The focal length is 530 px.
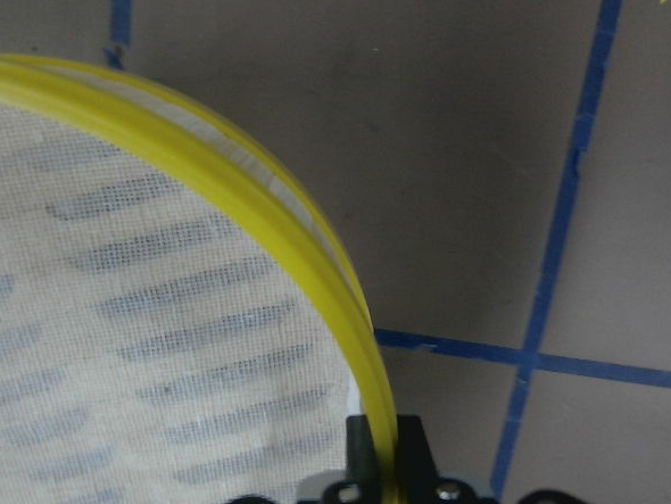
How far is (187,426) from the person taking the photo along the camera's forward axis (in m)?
0.165

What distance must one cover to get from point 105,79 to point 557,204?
0.762 ft

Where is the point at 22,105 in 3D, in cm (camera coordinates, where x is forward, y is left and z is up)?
(10.0, 5.9, 2.8)

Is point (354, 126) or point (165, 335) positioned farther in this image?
point (354, 126)

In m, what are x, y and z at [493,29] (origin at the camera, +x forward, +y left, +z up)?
(0.257, -0.077, 0.110)

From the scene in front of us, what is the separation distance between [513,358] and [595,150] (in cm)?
12.2

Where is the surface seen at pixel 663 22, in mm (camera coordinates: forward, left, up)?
(253, -161, 113)

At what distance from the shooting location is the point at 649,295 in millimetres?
287

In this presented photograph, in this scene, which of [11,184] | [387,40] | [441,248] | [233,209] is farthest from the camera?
[441,248]

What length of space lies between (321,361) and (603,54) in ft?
0.706

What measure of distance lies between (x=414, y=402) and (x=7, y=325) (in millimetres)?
216

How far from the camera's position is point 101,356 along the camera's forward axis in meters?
0.160

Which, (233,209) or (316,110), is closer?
(233,209)

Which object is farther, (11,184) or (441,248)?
(441,248)

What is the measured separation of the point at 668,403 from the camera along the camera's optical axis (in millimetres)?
303

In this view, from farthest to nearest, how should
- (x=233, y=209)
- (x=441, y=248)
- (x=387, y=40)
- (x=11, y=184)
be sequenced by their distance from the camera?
(x=441, y=248)
(x=387, y=40)
(x=11, y=184)
(x=233, y=209)

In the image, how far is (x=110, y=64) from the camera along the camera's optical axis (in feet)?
0.870

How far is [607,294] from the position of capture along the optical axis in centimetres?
28.8

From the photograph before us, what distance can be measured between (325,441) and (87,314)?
0.081 m

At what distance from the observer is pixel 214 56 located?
26.3cm

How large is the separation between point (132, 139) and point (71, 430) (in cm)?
11.2

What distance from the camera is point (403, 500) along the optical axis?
5.39 inches

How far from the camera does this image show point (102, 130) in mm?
100
